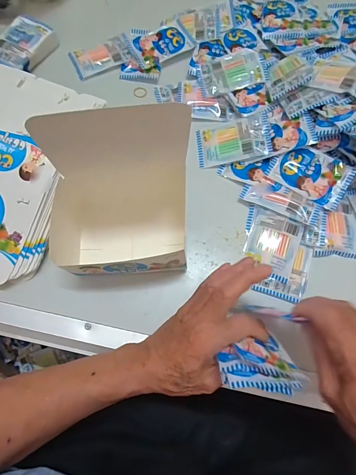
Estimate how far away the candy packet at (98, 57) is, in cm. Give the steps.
Endpoints: (74, 67), (131, 47)
Real span ≈ 9.9 cm
Span in pixels = √((131 - 74)² + (67 - 47)²) = 60 px
Focal length ≈ 300 px
Depth = focal length × real span / span in pixels = 300 × 9.9 / 60 = 49.5 cm
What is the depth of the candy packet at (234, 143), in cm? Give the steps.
Endpoints: (197, 147), (270, 133)
Real span ≈ 10.7 cm
Span in pixels = √((270 - 197)² + (147 - 133)²) = 74 px
Depth = focal length × real span / span in pixels = 300 × 10.7 / 74 = 43.4 cm
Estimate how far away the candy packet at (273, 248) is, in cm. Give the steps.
Endpoints: (292, 220), (273, 277)
Real span ≈ 7.8 cm
Span in pixels = √((292 - 273)² + (277 - 220)²) = 60 px
Depth = focal length × real span / span in pixels = 300 × 7.8 / 60 = 39.0 cm
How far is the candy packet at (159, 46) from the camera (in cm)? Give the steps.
Endpoints: (138, 63), (194, 39)
Real span ≈ 9.9 cm
Span in pixels = √((194 - 138)² + (63 - 39)²) = 61 px
Depth = focal length × real span / span in pixels = 300 × 9.9 / 61 = 48.7 cm
